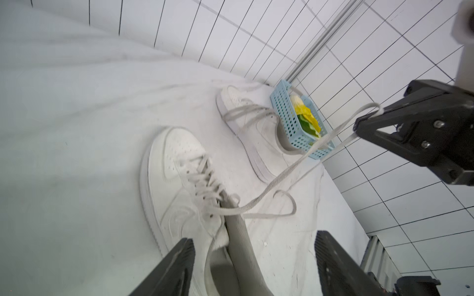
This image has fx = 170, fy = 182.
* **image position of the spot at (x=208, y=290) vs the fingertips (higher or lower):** Lower.
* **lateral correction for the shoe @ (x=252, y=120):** Right.
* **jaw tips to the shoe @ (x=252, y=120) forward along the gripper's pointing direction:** 30.4 centimeters.
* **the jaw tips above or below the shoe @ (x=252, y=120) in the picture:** Below.
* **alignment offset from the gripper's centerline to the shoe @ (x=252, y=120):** 1.8 centimeters to the right, 3.0 centimeters down.
